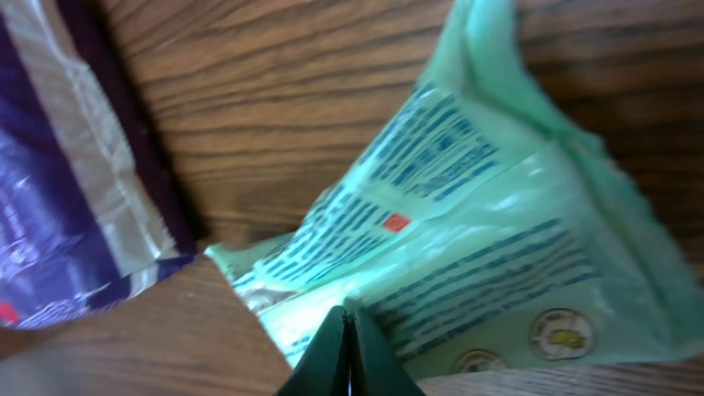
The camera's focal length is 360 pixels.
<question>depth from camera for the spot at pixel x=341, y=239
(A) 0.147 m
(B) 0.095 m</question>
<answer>(B) 0.095 m</answer>
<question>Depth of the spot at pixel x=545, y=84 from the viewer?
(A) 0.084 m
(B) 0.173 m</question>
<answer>(A) 0.084 m</answer>
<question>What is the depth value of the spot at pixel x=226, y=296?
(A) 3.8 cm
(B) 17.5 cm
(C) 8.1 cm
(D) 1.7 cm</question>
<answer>(B) 17.5 cm</answer>
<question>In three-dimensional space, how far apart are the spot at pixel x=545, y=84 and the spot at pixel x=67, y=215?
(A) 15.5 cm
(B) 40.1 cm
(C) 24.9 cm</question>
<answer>(A) 15.5 cm</answer>
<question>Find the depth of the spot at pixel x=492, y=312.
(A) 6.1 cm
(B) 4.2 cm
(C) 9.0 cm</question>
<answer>(C) 9.0 cm</answer>
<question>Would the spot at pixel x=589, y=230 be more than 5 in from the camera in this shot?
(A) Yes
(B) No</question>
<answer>(B) No</answer>
